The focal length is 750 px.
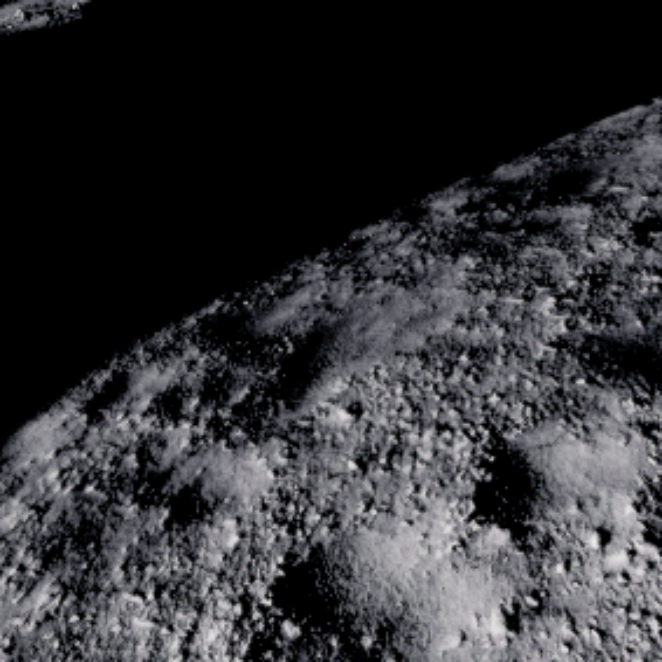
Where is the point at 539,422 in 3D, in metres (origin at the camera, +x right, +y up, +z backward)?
(1.13, -0.48, -3.91)

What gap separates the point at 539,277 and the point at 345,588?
3.18 meters

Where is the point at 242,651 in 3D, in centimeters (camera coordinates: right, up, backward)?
(-35, -138, -344)

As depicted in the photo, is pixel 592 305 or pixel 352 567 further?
pixel 592 305

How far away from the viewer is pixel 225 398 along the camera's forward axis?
18.9 feet

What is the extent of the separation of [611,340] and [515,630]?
212cm

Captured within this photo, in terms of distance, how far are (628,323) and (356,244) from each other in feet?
14.6

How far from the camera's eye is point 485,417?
4.15 m

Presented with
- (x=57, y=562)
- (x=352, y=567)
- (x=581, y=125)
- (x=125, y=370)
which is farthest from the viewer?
(x=581, y=125)

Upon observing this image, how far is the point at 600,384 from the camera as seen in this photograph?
3964 millimetres

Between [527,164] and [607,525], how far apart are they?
24.8 ft

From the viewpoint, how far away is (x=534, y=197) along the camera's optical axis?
7.98 m

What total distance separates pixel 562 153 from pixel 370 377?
622 cm

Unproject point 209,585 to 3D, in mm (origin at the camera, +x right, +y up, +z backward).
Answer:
(-560, -1248, -3938)

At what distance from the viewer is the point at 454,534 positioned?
3.46 meters

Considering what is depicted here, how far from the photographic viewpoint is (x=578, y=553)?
3039mm

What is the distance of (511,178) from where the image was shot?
364 inches

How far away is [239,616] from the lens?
364 centimetres

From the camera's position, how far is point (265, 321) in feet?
23.0

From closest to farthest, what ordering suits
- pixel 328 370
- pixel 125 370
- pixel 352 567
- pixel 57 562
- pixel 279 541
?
pixel 352 567 → pixel 279 541 → pixel 57 562 → pixel 328 370 → pixel 125 370

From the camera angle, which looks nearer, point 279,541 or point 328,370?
point 279,541

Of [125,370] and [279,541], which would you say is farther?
[125,370]

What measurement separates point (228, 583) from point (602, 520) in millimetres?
1860
